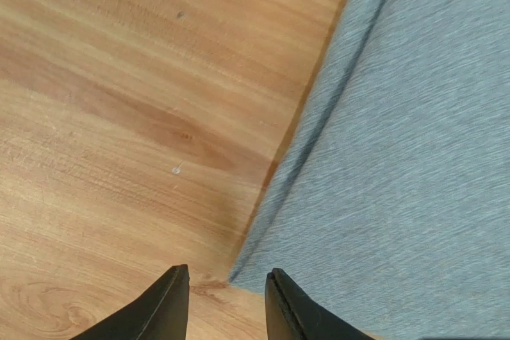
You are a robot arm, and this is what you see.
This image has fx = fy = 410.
Operator: What lateral correction lines the TCP up with the napkin at column 458, row 173? Tell me briefly.
Robot: Estimate: 4.6 inches to the right.
Operator: In gripper-forward terms, how far away is the napkin at column 458, row 173 from the tips? Tell me briefly.
Robot: Roughly 2.8 inches ahead of the tips.
